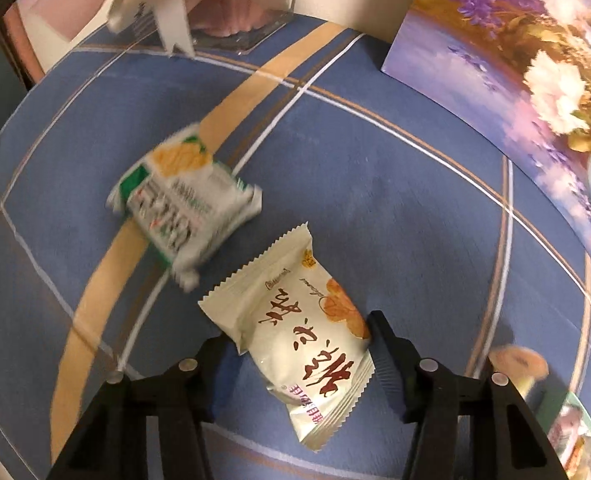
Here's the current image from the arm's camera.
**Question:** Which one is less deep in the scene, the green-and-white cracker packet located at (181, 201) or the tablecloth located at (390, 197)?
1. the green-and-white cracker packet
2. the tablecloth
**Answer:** 1. the green-and-white cracker packet

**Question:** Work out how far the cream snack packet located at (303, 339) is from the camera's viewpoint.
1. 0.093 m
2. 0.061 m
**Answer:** 1. 0.093 m

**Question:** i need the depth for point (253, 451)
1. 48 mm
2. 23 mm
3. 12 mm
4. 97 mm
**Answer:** 4. 97 mm

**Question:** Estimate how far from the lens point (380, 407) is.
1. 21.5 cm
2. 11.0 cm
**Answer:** 2. 11.0 cm

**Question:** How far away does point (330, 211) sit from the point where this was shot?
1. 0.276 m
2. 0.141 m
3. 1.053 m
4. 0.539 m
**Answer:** 2. 0.141 m

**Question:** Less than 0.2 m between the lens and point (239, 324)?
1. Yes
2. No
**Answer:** 1. Yes

